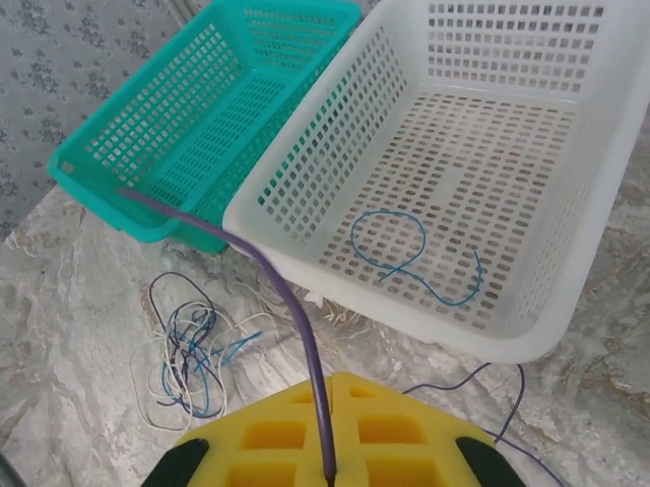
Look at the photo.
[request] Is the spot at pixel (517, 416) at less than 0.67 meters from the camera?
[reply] Yes
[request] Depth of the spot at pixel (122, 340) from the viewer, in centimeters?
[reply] 43.8 centimeters
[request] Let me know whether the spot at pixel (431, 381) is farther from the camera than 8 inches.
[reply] Yes
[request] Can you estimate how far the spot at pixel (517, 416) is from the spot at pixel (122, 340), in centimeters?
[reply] 39.7 centimeters
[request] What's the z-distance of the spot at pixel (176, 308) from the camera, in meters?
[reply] 0.438 meters
